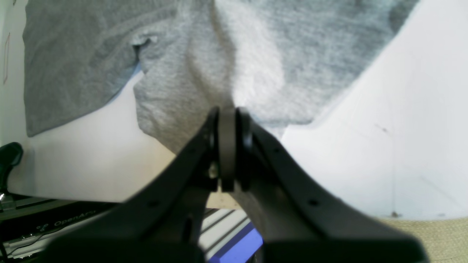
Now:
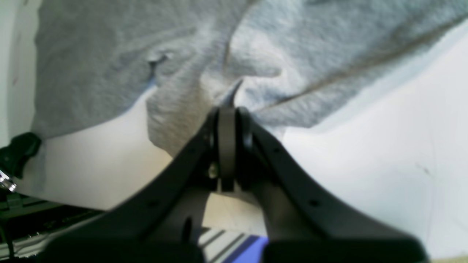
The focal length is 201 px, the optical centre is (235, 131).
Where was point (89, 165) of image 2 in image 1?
[82, 158]
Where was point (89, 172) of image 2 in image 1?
[82, 165]
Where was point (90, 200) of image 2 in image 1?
[83, 194]
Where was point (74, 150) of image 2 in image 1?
[67, 145]
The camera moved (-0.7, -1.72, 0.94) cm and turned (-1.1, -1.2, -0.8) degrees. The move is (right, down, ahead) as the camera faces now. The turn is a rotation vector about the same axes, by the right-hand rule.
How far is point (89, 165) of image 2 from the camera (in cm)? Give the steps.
Same point in image 1: (82, 158)
Lens distortion: small
With the camera's turn undone = (82, 158) rotated by (1.1, 1.2, 0.8) degrees = (89, 152)
Disparity in y = 152 − 165 = -13 px
Pixels from centre = 152 − 131 = 21 px
Depth = (focal length × move down − pixels from centre × move ahead) ÷ disparity = (201 × (-1.72) − 21 × 0.94) ÷ (-13) = (-345.72 − 19.74) ÷ (-13) = -365.46 ÷ (-13) = 28.1 cm
